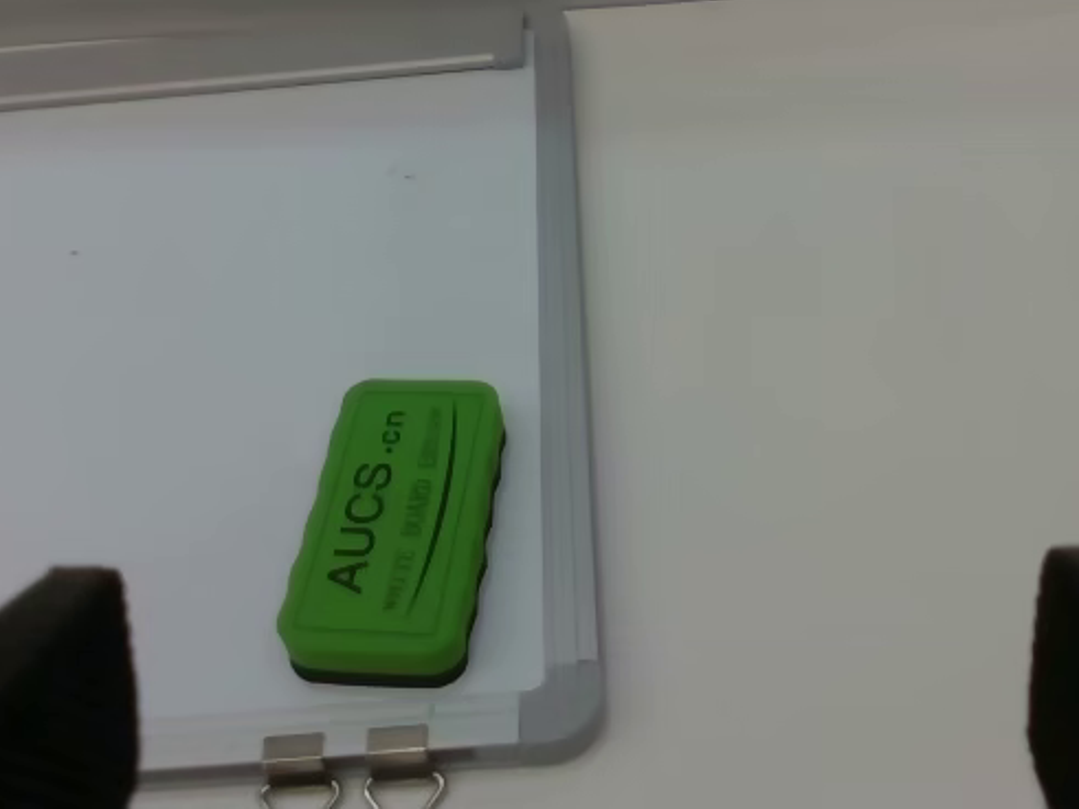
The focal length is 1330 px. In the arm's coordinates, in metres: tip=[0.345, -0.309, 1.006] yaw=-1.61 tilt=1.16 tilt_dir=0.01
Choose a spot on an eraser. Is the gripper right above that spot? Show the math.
Eraser: pixel (398, 528)
Going straight down, the gripper lands: below the image
Error right in the image: about -0.068 m
Error up in the image: about 0.174 m
Image right, in the arm's axes = (cos(yaw), sin(yaw)) = (cos(-1.61), sin(-1.61)) = (-0.039, -0.999)
Image up, in the arm's axes = (-sin(yaw), cos(yaw)) = (0.999, -0.039)
Move = error right * image right + error up * image up = -0.068 * (-0.039, -0.999) + 0.174 * (0.999, -0.039) = (0.176, 0.061) m
Target = tip + move = (0.345, -0.309) + (0.176, 0.061) = (0.521, -0.248) m
Distance to move = sqrt(0.176^2 + 0.061^2) = 0.186 m
Lined up (within 0.02 m)? 0.186 >= 0.02, so no
